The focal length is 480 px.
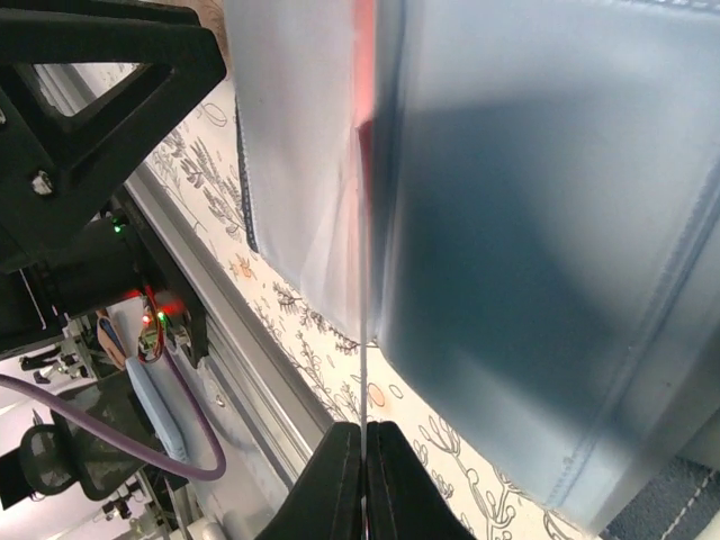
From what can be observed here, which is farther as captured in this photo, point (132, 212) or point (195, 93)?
point (132, 212)

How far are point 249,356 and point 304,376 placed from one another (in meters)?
0.06

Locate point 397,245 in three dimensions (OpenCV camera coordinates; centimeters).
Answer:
(0.8, -0.5, 10.0)

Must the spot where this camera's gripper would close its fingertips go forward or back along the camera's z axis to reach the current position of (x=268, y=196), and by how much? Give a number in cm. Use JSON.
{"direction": "forward", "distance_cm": 3.7}

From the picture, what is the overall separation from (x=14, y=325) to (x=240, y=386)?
13.8cm

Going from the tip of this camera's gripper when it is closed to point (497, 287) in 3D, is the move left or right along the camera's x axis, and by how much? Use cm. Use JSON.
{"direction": "right", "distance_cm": 2.1}

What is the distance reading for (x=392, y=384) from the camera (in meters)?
0.16

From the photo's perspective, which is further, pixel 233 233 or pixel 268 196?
pixel 233 233

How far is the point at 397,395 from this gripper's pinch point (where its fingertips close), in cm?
6.4

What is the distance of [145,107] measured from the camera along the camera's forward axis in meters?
0.14

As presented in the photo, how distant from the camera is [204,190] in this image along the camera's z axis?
238 millimetres

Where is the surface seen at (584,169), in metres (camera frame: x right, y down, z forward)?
(0.030, -0.013, 0.063)

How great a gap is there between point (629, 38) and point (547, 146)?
15mm

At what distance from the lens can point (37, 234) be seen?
13.8 centimetres

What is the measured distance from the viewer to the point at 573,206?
0.07m

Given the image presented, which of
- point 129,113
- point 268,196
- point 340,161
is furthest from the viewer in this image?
point 129,113

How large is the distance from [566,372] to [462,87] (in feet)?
0.15

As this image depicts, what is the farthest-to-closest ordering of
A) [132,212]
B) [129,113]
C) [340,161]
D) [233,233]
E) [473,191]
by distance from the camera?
1. [132,212]
2. [233,233]
3. [129,113]
4. [340,161]
5. [473,191]

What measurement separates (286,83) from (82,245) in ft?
0.90

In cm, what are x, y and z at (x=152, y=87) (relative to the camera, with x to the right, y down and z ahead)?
(-6.6, -5.8, 15.3)

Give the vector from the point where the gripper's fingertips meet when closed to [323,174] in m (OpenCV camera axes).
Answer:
(-0.010, -0.056, 0.014)

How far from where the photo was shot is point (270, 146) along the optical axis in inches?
4.82

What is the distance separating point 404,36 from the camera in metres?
0.08

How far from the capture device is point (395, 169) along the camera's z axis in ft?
0.30

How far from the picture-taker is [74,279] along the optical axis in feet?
1.04

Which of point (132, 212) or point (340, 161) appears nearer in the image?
point (340, 161)

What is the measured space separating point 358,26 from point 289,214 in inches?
2.20
